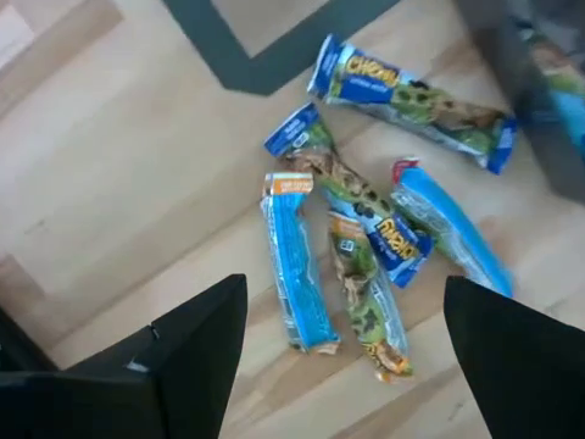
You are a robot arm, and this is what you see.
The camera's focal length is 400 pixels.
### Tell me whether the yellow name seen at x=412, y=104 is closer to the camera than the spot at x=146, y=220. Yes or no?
Yes

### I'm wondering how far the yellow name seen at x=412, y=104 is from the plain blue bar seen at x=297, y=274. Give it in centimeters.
Straight line: 12.8 cm.

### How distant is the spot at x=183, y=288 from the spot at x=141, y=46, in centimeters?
Roughly 16.3 cm in a straight line.

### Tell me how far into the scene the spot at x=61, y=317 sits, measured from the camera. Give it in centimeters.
It's 29.5 cm away.

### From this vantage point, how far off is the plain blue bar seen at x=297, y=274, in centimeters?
I'd say 25.8 cm.

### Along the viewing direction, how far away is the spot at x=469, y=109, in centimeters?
Its depth is about 23.4 cm.

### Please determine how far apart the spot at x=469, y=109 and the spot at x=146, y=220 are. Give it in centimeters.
I get 22.3 cm.

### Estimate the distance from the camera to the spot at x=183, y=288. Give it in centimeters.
About 28.7 cm.

